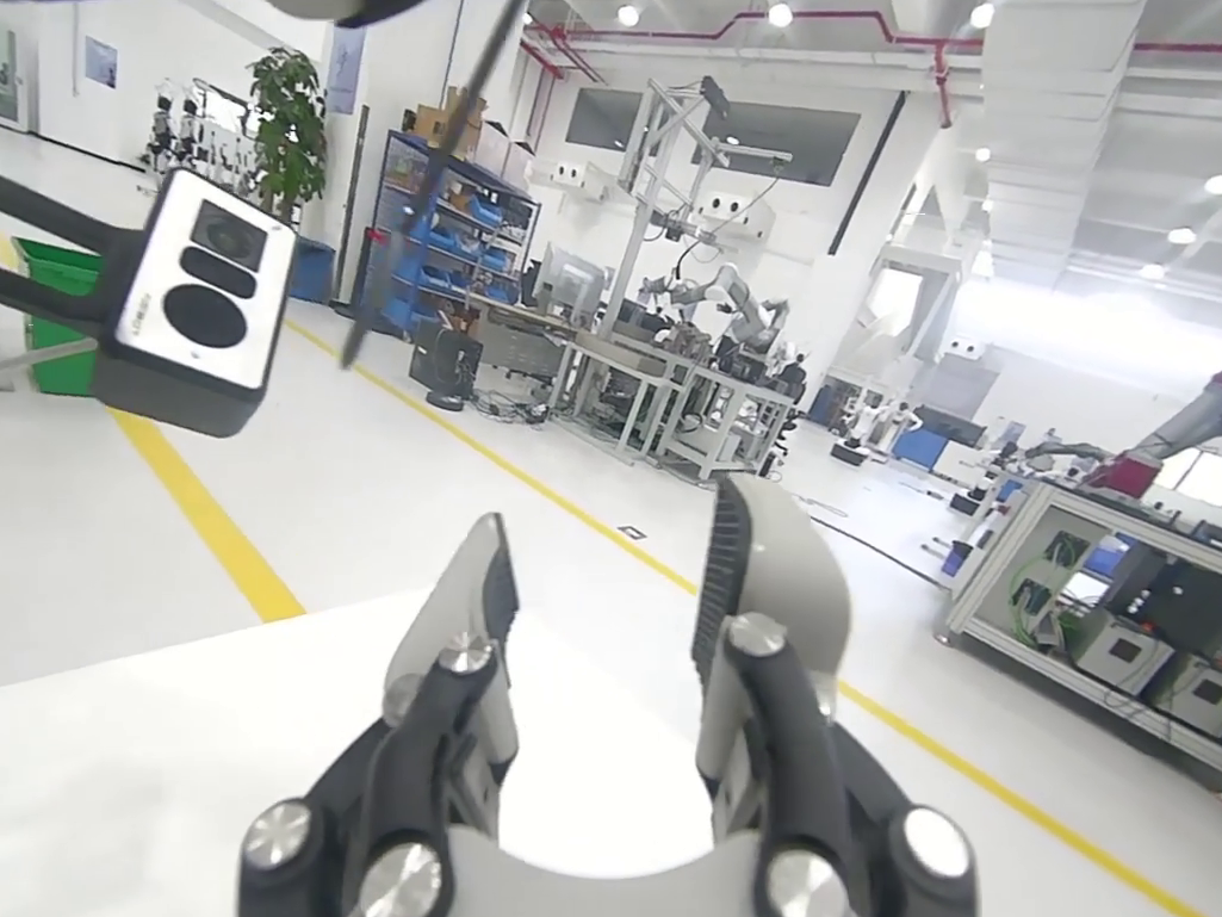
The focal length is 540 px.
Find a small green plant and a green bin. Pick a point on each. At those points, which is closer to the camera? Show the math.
Small green plant: at (284, 94), depth: about 411.0 cm
Green bin: at (62, 268), depth: about 170.7 cm
Depths: 170.7 < 411.0
Closer to the camera: green bin
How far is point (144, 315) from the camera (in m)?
0.131
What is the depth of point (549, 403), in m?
4.076
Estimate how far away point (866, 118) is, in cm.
582.2
